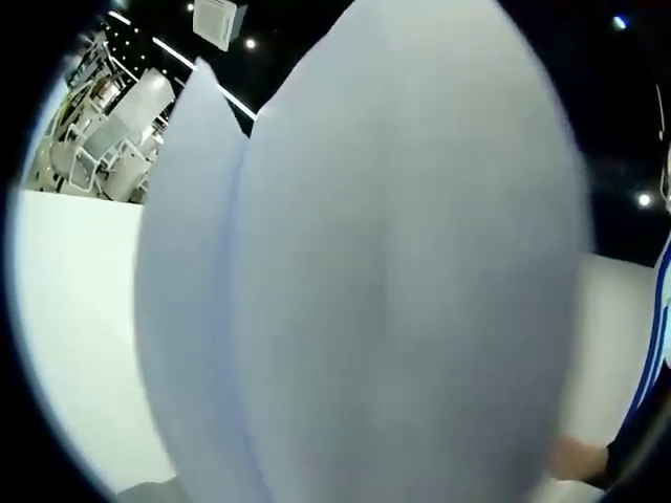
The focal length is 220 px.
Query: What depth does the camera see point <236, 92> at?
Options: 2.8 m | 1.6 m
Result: 2.8 m
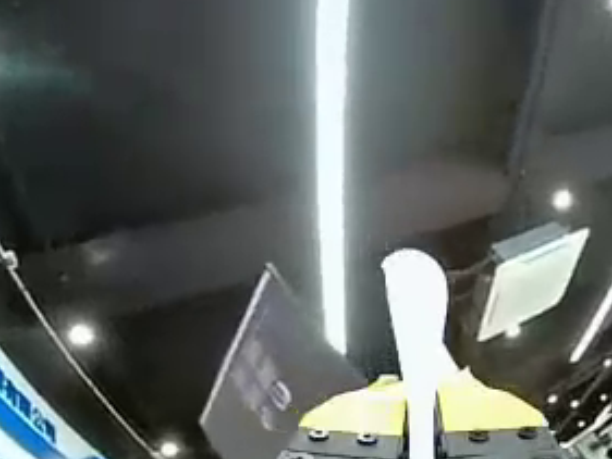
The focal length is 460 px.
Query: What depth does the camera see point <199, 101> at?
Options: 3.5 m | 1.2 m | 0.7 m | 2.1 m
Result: 2.1 m
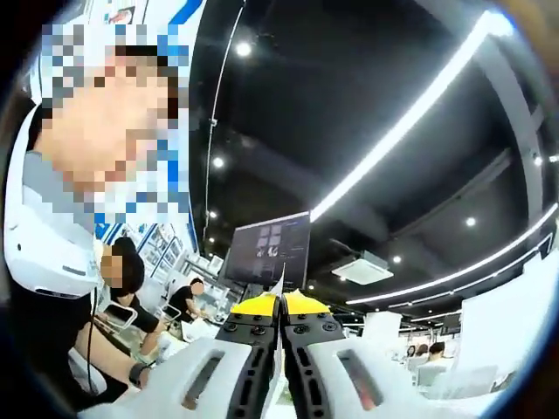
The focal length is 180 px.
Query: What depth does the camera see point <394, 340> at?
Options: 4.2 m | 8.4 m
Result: 4.2 m
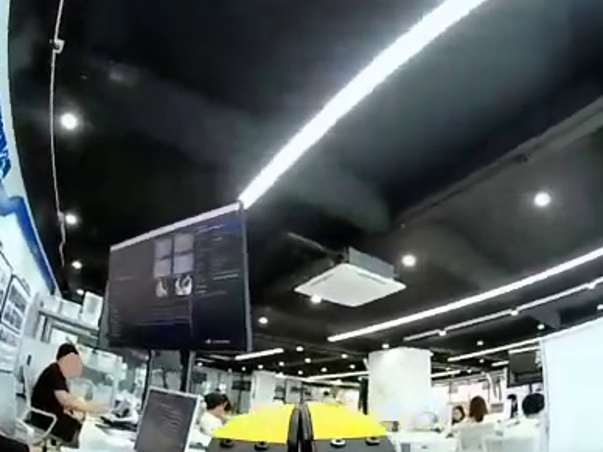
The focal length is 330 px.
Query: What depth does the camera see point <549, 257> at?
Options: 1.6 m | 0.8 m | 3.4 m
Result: 3.4 m
